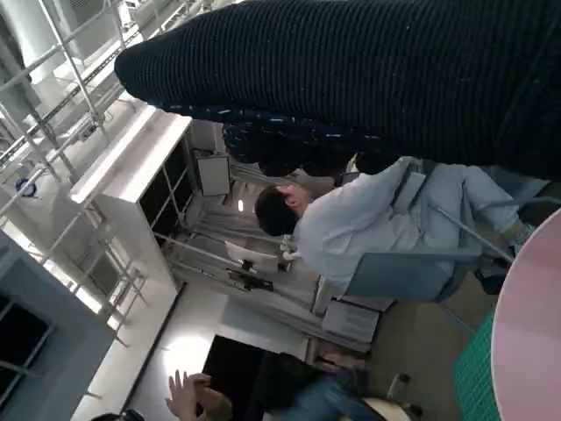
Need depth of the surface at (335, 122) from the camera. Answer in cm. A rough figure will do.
8 centimeters.
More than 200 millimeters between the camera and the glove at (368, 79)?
No
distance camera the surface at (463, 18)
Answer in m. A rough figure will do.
The camera is 0.06 meters from the surface at (463, 18).
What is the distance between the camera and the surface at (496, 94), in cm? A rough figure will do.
Roughly 6 centimeters from the viewpoint.
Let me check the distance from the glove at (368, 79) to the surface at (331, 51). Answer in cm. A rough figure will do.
approx 1 centimeter
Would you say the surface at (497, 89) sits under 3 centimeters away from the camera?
No
